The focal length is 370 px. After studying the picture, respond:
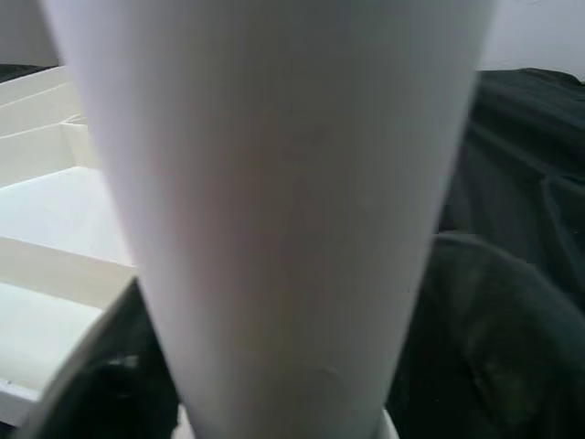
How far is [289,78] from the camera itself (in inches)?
1.60

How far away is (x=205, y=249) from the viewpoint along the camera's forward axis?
0.172ft

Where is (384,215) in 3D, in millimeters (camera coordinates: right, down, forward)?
(13, 0, 52)

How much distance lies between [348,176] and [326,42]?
0.016 metres

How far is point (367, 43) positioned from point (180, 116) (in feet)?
0.076

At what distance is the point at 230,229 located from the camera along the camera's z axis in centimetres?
5.0

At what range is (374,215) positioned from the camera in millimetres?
51

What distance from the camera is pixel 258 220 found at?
49 mm

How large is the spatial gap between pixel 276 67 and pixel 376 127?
0.56 inches

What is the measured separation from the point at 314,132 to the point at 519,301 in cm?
4.6

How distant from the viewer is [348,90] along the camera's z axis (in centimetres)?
4.2

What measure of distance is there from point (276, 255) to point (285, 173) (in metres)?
0.012

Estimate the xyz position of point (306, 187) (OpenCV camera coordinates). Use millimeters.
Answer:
(2, -4, 47)

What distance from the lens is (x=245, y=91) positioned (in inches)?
1.64

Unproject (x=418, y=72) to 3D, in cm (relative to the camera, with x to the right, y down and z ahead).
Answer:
(1.6, -1.8, 4.7)

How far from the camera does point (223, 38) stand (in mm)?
39

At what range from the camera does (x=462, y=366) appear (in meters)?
0.064
